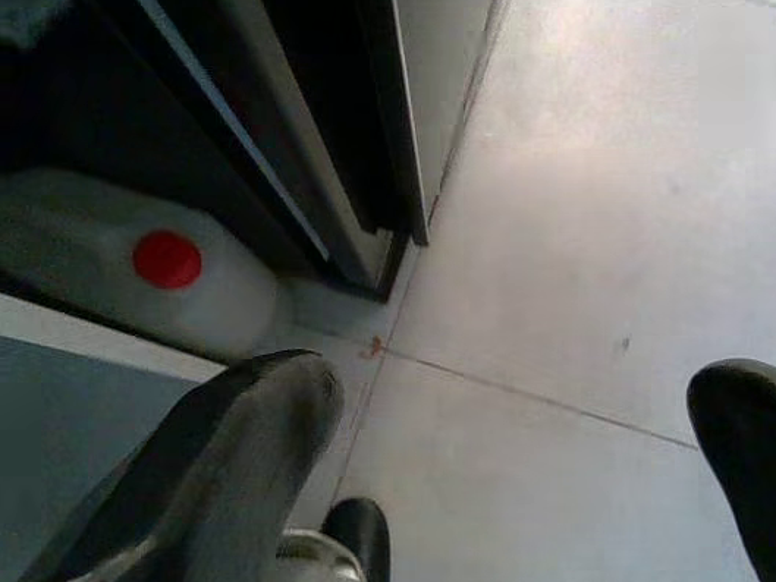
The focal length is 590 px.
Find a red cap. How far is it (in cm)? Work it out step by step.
Pixel: (170, 263)
Opposite edges: (167, 230), (167, 289)
Size in pixels = 289 - 230 = 59 px
Physical size ≈ 4.4 cm
Distance = focal length × physical size / size in pixels = 590 × 4.4 / 59 = 44.0 cm
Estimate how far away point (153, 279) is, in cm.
42.1
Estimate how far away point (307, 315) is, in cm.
65.6
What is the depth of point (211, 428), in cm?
6.9
